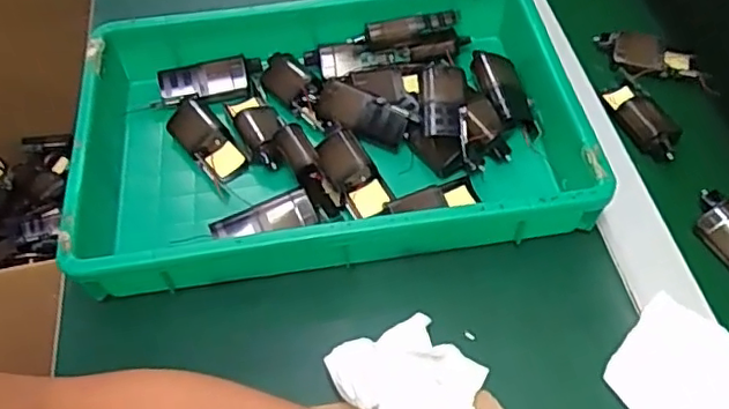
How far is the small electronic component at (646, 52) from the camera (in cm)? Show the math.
Edge pixels: (597, 48), (696, 58)
Real span: about 8.8 cm
Span in pixels = sqrt((696 - 597)^2 + (58 - 48)^2) = 100 px
Focal length: about 670 px
Depth = focal length * real span / span in pixels = 670 * 8.8 / 100 = 59.0 cm
